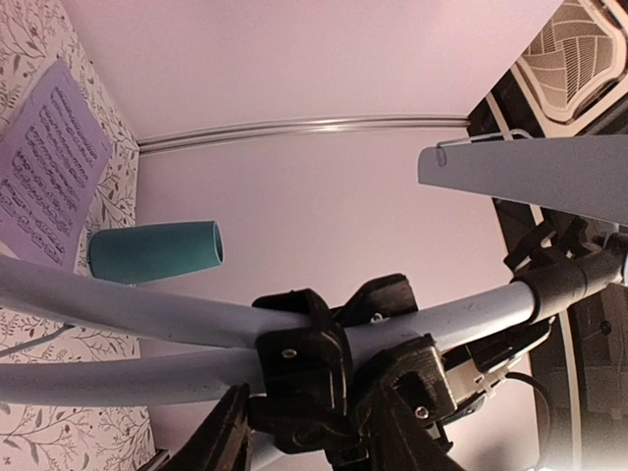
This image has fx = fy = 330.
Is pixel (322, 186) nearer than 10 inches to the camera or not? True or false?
False
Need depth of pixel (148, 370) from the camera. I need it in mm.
103 millimeters
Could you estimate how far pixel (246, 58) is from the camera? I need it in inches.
23.4 inches
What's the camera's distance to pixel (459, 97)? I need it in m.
0.816 meters
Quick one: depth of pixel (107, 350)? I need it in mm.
456 millimeters
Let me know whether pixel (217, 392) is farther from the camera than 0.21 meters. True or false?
False
